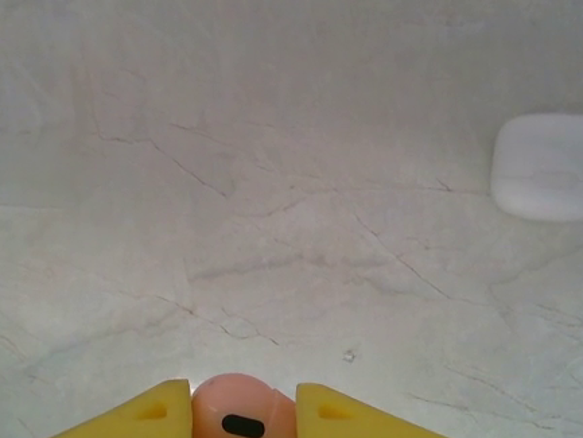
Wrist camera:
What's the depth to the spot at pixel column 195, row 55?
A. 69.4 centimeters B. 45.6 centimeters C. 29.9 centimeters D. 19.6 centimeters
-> C
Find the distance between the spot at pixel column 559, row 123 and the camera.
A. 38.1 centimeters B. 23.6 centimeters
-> B
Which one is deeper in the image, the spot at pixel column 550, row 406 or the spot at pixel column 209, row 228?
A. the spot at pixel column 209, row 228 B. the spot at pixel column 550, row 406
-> A
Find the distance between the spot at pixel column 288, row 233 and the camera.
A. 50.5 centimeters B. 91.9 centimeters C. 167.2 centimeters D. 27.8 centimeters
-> D
